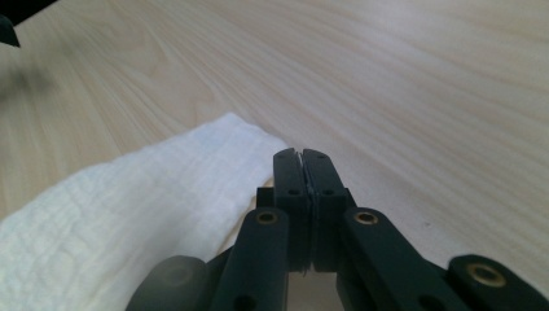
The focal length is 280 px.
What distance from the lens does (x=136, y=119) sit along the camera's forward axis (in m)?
0.200

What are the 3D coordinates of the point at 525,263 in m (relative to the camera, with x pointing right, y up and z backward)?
(0.091, -0.039, -0.102)

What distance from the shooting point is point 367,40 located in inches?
7.22

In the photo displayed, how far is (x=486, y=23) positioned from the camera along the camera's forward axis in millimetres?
166

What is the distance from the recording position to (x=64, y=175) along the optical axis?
0.624 ft

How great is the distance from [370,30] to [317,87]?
0.194ft

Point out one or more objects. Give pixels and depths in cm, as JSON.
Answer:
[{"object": "towel", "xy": [130, 200], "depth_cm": 16.3}]

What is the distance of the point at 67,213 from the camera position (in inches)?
6.68

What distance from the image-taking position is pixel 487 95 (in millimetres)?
141

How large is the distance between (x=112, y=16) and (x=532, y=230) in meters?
0.388

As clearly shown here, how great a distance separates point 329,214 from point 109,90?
22.6 cm

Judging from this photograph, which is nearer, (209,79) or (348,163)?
(348,163)

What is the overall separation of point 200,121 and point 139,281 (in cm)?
9.7

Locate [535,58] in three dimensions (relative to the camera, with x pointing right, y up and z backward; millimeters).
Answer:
(136, 50, -145)

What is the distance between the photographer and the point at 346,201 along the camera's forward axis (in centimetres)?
7.7

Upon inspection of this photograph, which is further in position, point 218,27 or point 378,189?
point 218,27

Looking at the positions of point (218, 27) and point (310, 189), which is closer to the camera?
point (310, 189)

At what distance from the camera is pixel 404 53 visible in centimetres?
16.9
